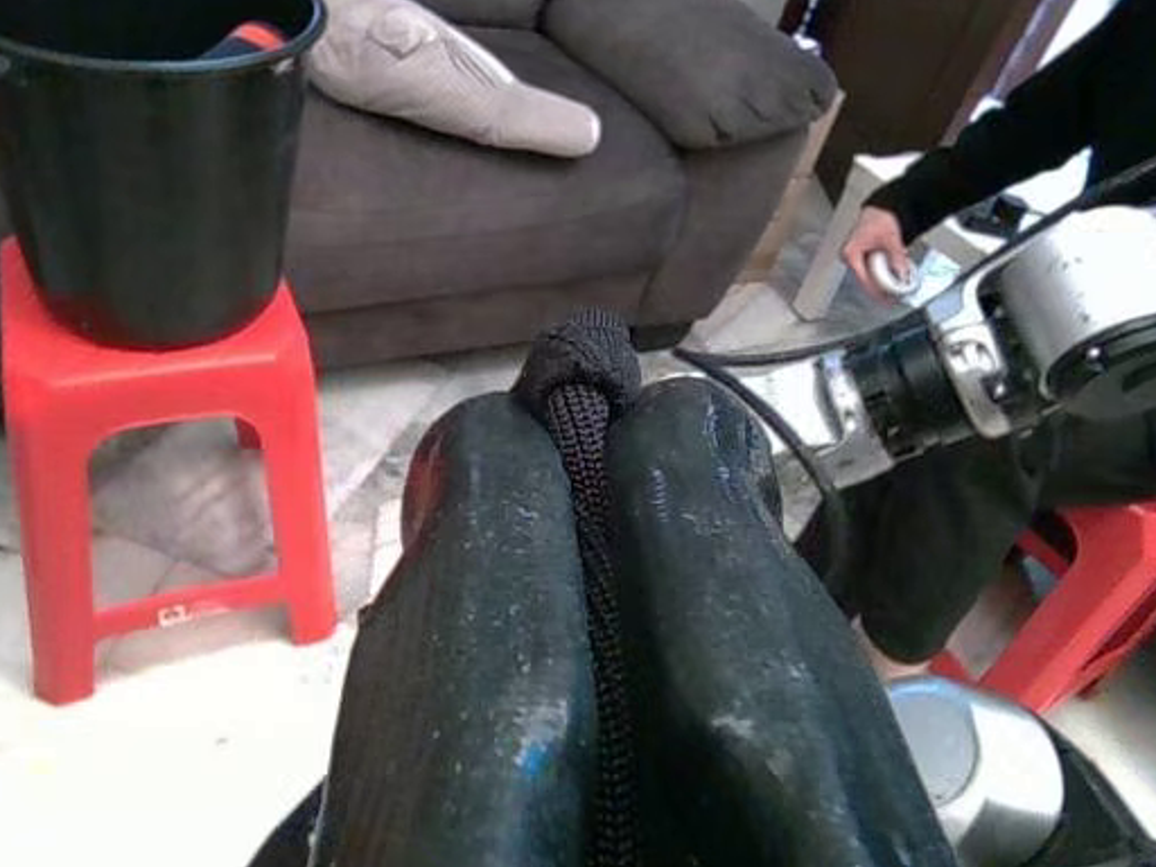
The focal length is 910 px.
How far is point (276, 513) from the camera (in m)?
0.935
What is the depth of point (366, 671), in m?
0.063
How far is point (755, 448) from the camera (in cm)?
8.4
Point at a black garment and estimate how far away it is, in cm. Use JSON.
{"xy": [924, 547], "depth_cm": 81.2}
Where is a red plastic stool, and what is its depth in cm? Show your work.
Location: (75, 389)
Endpoints: (14, 475), (317, 442)
Size in pixels = √((317 - 14)² + (475 - 442)²) = 305 px
Physical size ≈ 27.1 cm
Depth = focal length · physical size / size in pixels = 910 · 27.1 / 305 = 80.9 cm
